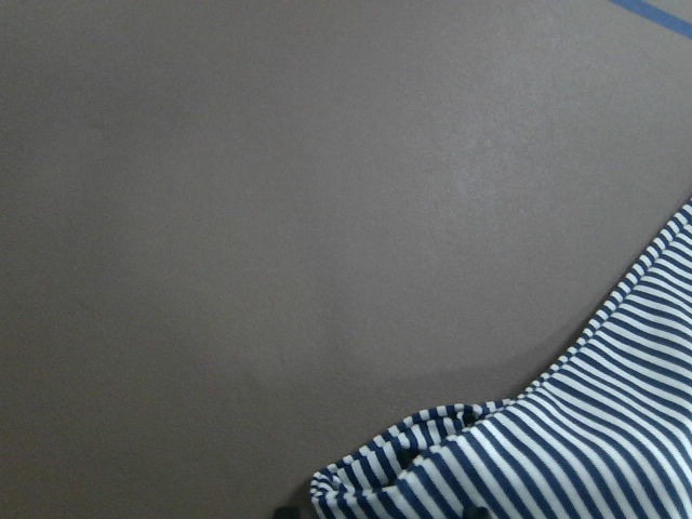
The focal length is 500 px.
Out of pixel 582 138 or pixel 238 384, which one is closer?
pixel 238 384

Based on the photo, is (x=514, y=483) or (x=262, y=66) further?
(x=262, y=66)

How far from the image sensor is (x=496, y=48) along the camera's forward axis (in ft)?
0.78

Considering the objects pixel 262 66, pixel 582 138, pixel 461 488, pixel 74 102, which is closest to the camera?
pixel 461 488

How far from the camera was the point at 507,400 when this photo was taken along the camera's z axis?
193mm

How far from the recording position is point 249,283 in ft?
0.61

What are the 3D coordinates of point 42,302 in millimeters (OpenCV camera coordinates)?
(-103, 13, 170)

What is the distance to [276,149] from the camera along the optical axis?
0.20 metres

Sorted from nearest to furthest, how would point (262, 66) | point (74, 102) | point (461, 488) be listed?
1. point (461, 488)
2. point (74, 102)
3. point (262, 66)

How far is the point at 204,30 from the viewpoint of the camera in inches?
8.14

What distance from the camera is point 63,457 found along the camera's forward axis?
6.32 inches

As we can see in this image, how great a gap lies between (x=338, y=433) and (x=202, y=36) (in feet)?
0.54

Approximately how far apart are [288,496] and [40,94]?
17.1 cm

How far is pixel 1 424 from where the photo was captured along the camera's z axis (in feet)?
0.52

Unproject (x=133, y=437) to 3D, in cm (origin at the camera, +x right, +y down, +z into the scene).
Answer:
(-7.1, 5.8, 16.6)

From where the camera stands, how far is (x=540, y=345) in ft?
0.68

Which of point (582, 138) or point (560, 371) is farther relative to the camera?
point (582, 138)

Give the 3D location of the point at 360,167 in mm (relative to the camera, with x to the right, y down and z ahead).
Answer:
(6, -40, 208)

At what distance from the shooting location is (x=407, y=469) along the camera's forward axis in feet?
0.55

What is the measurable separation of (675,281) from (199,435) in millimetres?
210

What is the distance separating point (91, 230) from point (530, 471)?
0.17 metres

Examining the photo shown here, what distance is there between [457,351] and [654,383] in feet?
0.26

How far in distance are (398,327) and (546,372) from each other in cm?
6.3
